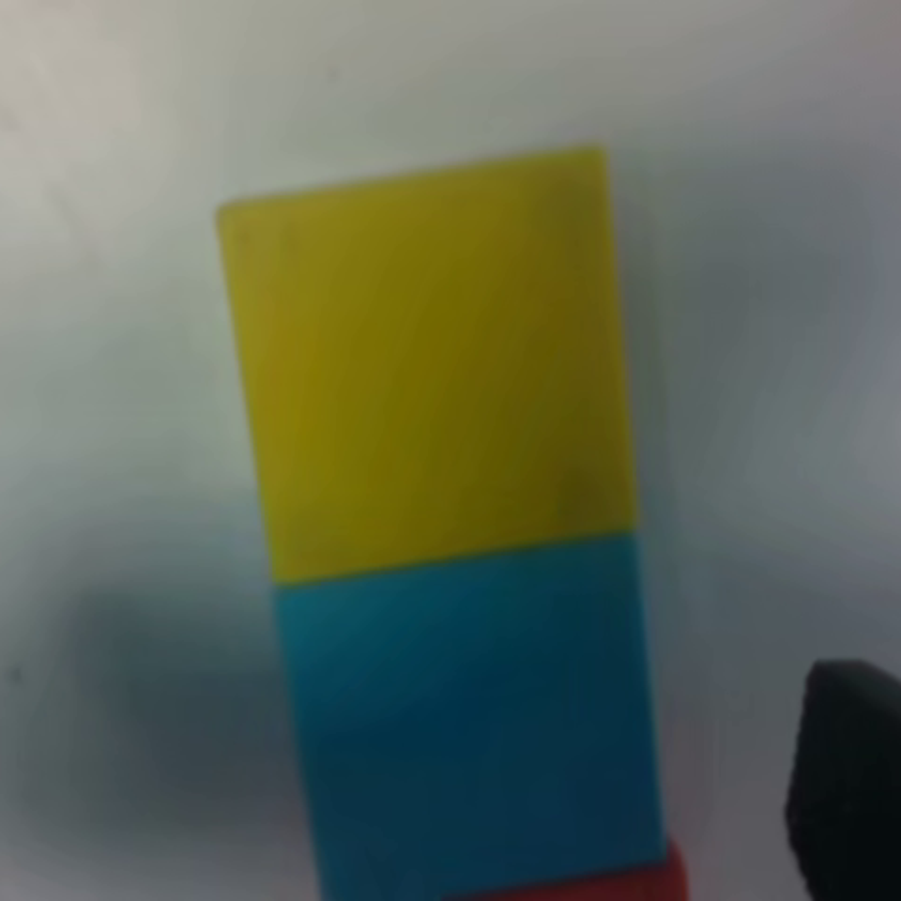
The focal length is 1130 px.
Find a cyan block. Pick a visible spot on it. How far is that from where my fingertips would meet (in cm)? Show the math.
Where the fingertips would meet: pixel (361, 748), depth ≈ 12.0 cm
Cyan block: pixel (473, 695), depth ≈ 13.8 cm
Forward = object depth − fingertip depth = 13.8 − 12.0 = 1.8 cm
Right of the fingertips ≈ 1.4 cm
Down from the fingertips ≈ -0.2 cm
Straight-line distance = √(forward² + right² + down²) = √(1.8² + 1.4² + (-0.2)²) = 2.3 cm
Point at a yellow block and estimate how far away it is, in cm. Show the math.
Location: (427, 320)
Opposite edges: (409, 178), (468, 552)
Apparent size = √((468 − 409)² + (552 − 178)²) = 379 px
Physical size ≈ 4.4 cm
Depth = focal length × physical size / apparent size = 1130 × 4.4 / 379 = 13.1 cm
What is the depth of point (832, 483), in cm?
16.8
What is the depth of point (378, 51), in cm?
14.7
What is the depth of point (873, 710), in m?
0.103
